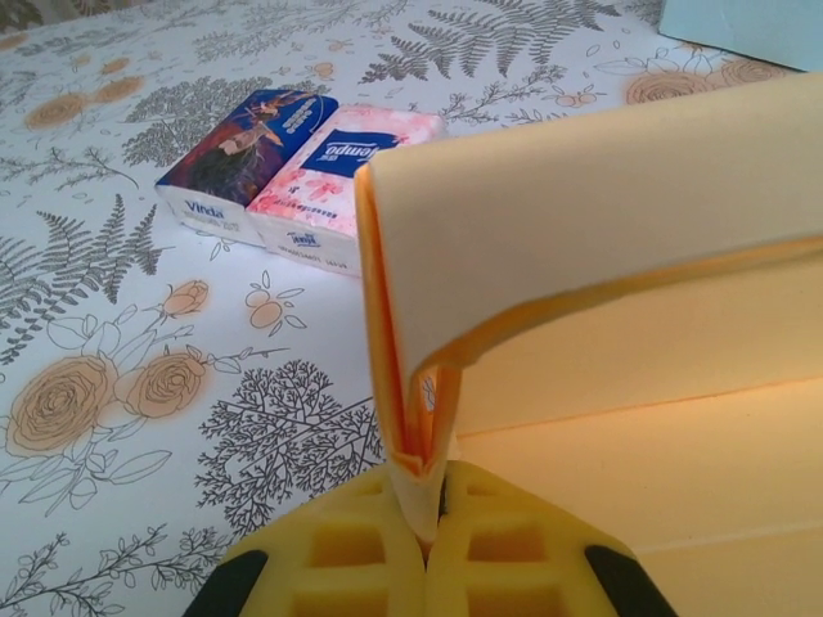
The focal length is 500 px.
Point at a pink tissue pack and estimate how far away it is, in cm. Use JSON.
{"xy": [301, 215], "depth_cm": 18.1}
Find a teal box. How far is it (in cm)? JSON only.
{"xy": [773, 31], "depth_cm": 23.1}
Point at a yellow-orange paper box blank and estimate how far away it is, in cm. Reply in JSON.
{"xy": [601, 279], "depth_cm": 5.9}
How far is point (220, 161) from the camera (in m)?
0.209
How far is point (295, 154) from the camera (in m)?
0.207
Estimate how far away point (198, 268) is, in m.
0.214
